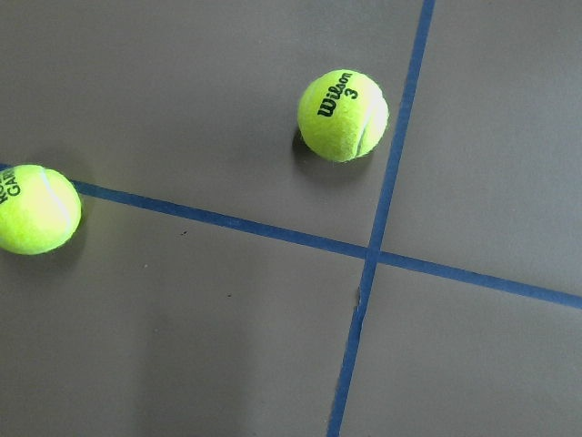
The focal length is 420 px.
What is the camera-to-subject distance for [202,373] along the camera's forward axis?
351 millimetres

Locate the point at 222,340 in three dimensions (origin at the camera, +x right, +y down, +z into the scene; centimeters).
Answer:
(-5.8, 10.4, 35.2)

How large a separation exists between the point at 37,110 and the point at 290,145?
22.0cm

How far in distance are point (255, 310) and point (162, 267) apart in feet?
0.286

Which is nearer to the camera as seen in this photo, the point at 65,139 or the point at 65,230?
the point at 65,230

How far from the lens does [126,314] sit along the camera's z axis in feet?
1.157

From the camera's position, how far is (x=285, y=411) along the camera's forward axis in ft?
1.146

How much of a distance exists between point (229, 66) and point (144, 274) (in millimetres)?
193

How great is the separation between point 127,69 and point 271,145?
141 mm

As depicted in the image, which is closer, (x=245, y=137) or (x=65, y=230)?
(x=65, y=230)

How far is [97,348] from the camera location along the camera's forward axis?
0.351 metres

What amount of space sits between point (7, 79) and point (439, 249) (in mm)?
399

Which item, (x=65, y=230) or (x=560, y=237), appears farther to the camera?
(x=560, y=237)

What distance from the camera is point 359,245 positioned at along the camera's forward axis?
35.6 centimetres

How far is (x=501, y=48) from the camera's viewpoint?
365 millimetres

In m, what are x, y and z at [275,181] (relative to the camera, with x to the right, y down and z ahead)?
(-0.014, -0.030, 0.359)

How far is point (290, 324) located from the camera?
13.89 inches

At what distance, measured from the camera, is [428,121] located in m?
0.362

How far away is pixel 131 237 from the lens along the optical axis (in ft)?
1.168

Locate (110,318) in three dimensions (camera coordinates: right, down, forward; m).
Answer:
(-0.152, 0.085, 0.352)

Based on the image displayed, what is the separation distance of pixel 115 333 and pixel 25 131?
7.45 inches
